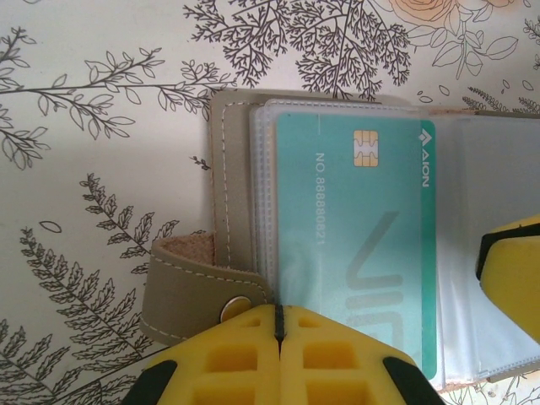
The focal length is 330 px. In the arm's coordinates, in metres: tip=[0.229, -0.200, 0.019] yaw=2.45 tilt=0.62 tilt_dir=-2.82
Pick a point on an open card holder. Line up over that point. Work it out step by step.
Open card holder: pixel (238, 169)
Spot straight below the gripper: (270, 316)
Gap right in the picture ~ -0.011 m
Gap up in the picture ~ 0.044 m
Picture right, in the arm's axes = (cos(yaw), sin(yaw)) = (cos(2.45), sin(2.45)) = (-0.770, 0.638)
Picture up, in the arm's axes = (-sin(yaw), cos(yaw)) = (-0.638, -0.770)
Move = gap right * picture right + gap up * picture up = -0.011 * (-0.770, 0.638) + 0.044 * (-0.638, -0.770) = (-0.020, -0.041) m
Target = tip + move = (0.229, -0.200) + (-0.020, -0.041) = (0.209, -0.241) m
Length of the move = sqrt((-0.020)**2 + (-0.041)**2) = 0.046 m
Already lined up (within 0.02 m)? 0.046 >= 0.02, so no
